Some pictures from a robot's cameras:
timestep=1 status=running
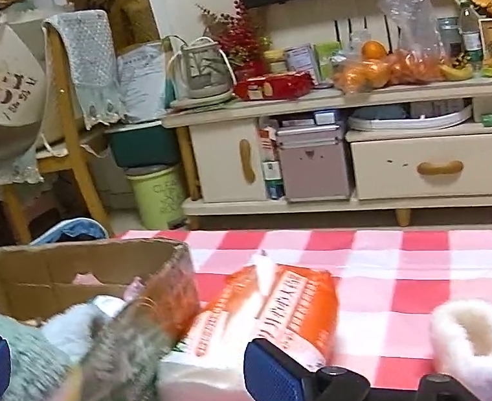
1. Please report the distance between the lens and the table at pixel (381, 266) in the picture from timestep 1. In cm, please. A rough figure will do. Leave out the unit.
43
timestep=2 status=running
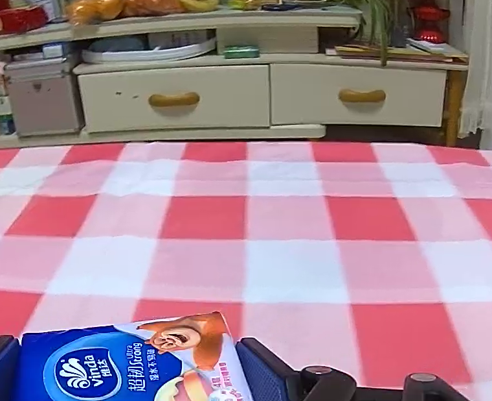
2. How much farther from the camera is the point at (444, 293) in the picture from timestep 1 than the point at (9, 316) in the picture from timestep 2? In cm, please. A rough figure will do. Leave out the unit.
18
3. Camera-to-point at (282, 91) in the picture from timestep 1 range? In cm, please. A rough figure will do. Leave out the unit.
136
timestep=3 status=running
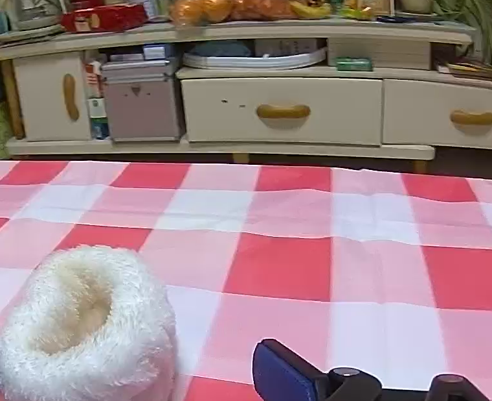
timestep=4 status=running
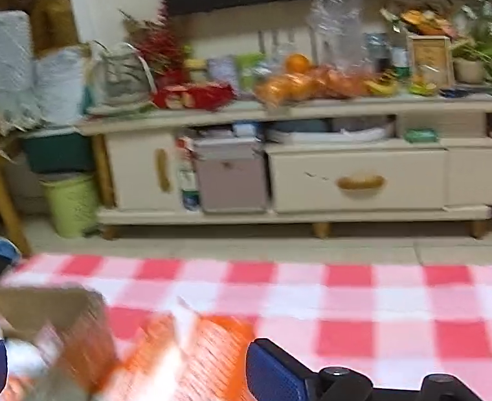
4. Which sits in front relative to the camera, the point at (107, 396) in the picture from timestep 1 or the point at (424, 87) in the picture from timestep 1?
point at (107, 396) in the picture from timestep 1
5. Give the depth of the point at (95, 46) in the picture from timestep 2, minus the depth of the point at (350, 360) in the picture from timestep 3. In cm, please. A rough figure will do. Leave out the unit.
102
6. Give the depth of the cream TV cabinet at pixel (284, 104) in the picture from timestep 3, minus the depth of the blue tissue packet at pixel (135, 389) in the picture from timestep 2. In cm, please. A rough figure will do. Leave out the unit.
108
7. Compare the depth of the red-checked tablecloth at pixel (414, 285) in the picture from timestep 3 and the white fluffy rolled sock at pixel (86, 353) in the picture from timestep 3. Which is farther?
red-checked tablecloth
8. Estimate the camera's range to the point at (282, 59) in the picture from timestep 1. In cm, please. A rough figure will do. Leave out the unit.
149
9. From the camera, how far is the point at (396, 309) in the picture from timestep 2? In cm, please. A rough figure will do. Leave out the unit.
20
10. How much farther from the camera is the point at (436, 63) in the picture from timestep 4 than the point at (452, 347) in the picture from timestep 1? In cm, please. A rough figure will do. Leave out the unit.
103
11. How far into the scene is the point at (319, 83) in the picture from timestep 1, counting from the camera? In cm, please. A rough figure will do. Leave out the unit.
143
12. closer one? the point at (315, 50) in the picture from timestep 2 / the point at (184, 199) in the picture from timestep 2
point at (184, 199) in the picture from timestep 2
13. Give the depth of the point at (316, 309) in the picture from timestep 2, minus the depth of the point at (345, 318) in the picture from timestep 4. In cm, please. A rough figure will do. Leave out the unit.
-20
